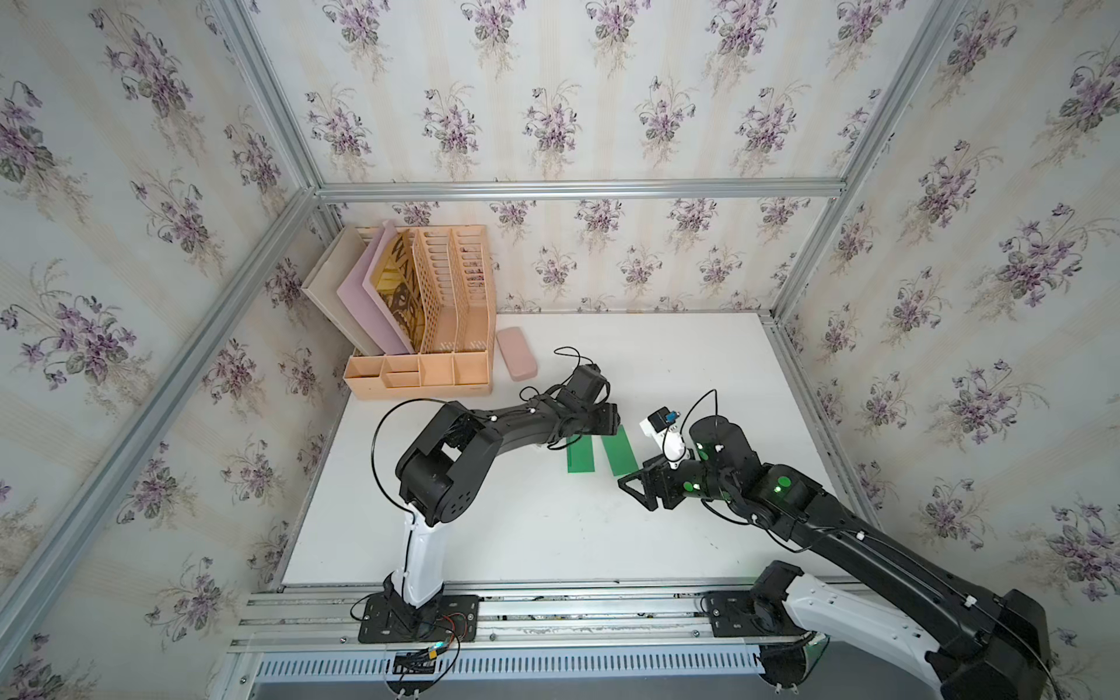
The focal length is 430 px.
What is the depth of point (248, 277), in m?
0.74
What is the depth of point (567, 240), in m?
1.10
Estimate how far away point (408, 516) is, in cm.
55.9
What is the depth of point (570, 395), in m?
0.78
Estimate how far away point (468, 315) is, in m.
1.22
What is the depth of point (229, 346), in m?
0.74
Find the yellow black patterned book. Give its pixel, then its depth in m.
(396, 279), 1.000 m
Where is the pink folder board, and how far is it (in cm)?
(358, 285), 86.9 cm
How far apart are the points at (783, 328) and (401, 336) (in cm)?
107.2
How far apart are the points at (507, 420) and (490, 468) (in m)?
0.07
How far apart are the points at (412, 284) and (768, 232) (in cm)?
91.3
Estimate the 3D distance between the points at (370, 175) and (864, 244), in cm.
112.2
